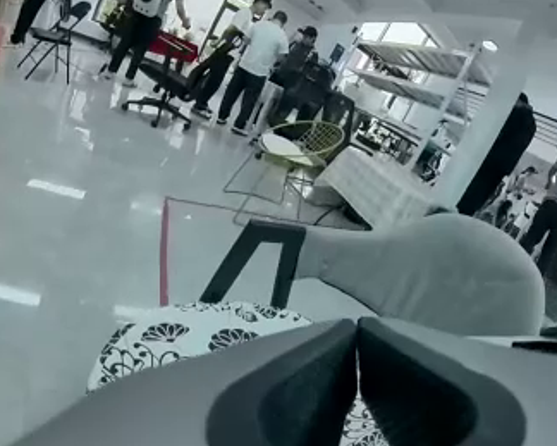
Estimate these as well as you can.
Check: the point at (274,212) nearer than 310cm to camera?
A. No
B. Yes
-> B. Yes
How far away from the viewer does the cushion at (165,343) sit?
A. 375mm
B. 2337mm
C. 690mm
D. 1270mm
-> A. 375mm
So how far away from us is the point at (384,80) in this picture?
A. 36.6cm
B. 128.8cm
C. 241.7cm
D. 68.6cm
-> C. 241.7cm
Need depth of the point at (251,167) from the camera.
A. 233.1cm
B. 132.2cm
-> A. 233.1cm
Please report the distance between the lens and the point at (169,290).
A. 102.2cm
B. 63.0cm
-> A. 102.2cm
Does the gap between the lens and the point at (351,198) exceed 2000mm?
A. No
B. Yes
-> A. No
